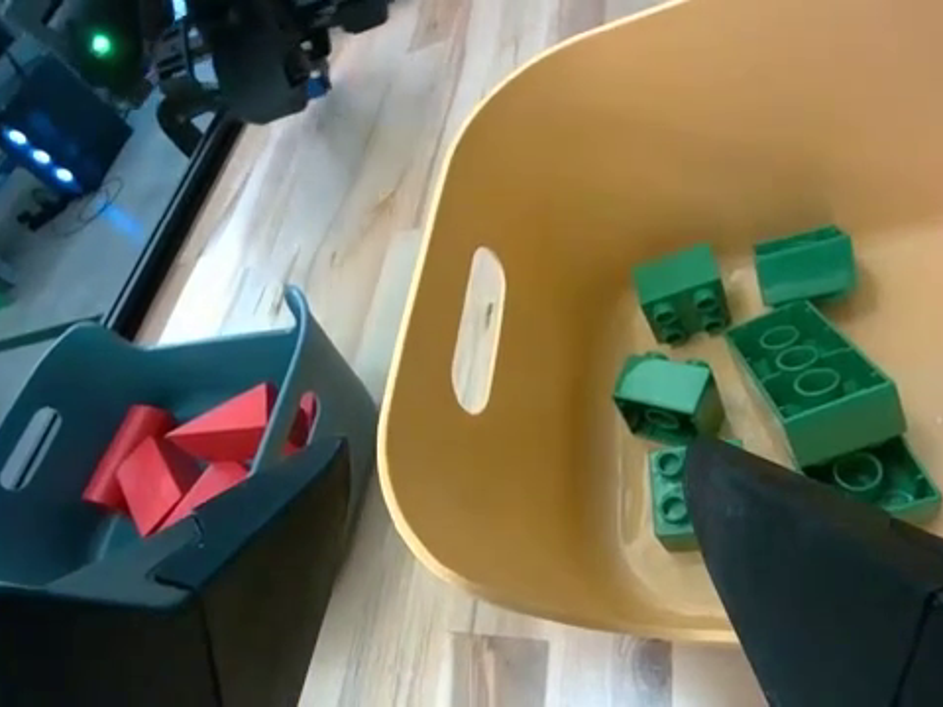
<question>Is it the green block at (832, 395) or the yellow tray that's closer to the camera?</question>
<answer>The green block.</answer>
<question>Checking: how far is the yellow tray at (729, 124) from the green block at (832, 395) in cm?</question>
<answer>About 10 centimeters.</answer>
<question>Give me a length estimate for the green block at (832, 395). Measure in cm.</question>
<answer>About 5 centimeters.</answer>
